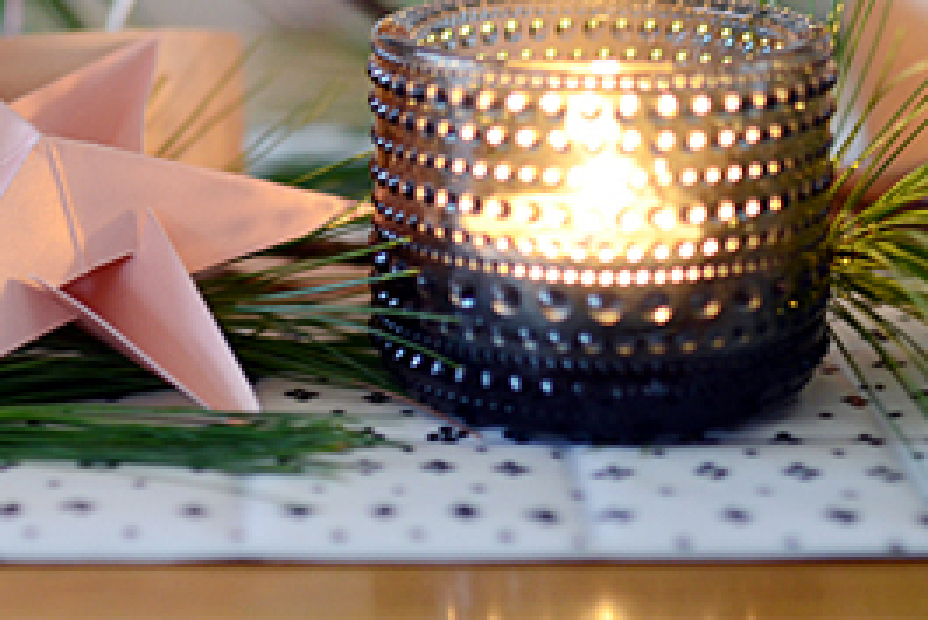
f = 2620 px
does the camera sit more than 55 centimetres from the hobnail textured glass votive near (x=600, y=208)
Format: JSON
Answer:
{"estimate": false}
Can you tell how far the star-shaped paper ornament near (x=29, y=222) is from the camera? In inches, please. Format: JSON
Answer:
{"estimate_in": 16.9}
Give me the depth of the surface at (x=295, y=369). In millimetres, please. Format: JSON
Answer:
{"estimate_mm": 452}
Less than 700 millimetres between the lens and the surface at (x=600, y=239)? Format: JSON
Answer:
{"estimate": true}
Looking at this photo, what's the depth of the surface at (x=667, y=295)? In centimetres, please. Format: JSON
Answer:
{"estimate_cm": 41.5}
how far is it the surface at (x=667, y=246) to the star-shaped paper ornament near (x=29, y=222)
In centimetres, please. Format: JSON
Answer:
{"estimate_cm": 10.3}
